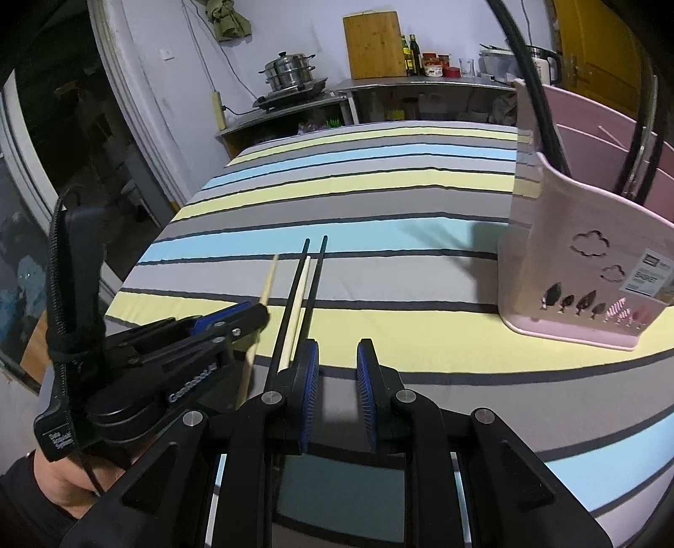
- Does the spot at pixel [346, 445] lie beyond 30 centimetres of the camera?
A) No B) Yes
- A
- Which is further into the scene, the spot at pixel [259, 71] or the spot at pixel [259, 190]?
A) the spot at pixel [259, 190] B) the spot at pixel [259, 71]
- B
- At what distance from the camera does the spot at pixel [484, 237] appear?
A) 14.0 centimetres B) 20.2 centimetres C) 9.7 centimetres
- B
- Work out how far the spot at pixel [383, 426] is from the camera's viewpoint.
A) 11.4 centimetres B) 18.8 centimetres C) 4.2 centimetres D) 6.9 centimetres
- D
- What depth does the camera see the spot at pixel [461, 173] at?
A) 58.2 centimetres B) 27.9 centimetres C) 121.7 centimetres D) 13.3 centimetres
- B
